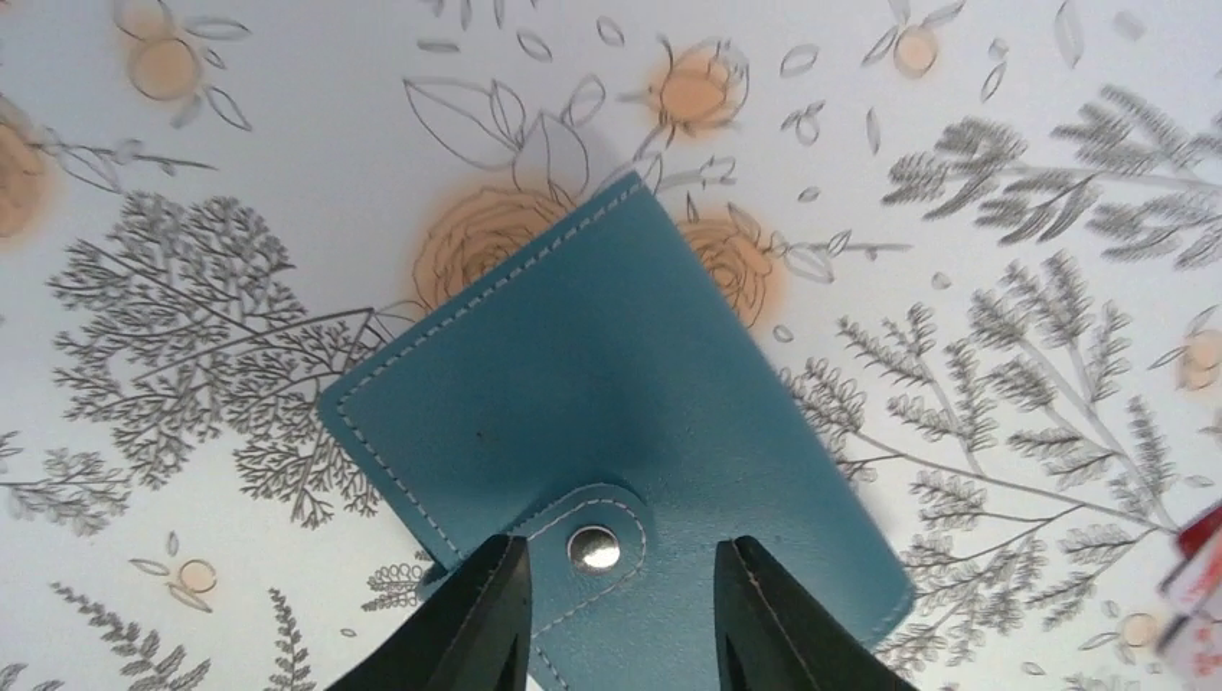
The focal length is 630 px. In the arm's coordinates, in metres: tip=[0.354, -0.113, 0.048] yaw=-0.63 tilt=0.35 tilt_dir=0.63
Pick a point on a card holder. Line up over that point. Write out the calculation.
Card holder: pixel (574, 409)
Spot straight below the gripper: (613, 519)
Gap right in the image ≈ -0.007 m
Gap up in the image ≈ 0.021 m
Image right, in the arm's axes = (cos(yaw), sin(yaw)) = (cos(-0.63), sin(-0.63)) = (0.808, -0.589)
Image up, in the arm's axes = (-sin(yaw), cos(yaw)) = (0.589, 0.808)
Move = gap right × image right + gap up × image up = -0.007 × (0.808, -0.589) + 0.021 × (0.589, 0.808) = (0.007, 0.021) m
Goal = tip + move = (0.354, -0.113) + (0.007, 0.021) = (0.361, -0.092) m
Length of the move = √(0.007² + 0.021²) = 0.022 m
Already lined up (within 0.02 m)? 0.022 ≥ 0.02, so no
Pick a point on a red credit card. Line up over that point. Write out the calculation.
Red credit card: pixel (1193, 536)
Spot straight below the gripper: (613, 519)
Gap right in the image ≈ 0.142 m
Gap up in the image ≈ -0.019 m
Image right, in the arm's axes = (cos(yaw), sin(yaw)) = (cos(-0.63), sin(-0.63)) = (0.808, -0.589)
Image up, in the arm's axes = (-sin(yaw), cos(yaw)) = (0.589, 0.808)
Move = gap right × image right + gap up × image up = 0.142 × (0.808, -0.589) + (-0.019) × (0.589, 0.808) = (0.104, -0.099) m
Goal = tip + move = (0.354, -0.113) + (0.104, -0.099) = (0.458, -0.212) m
Length of the move = √(0.104² + (-0.099)²) = 0.144 m
Already lined up (within 0.02 m)? 0.144 ≥ 0.02, so no
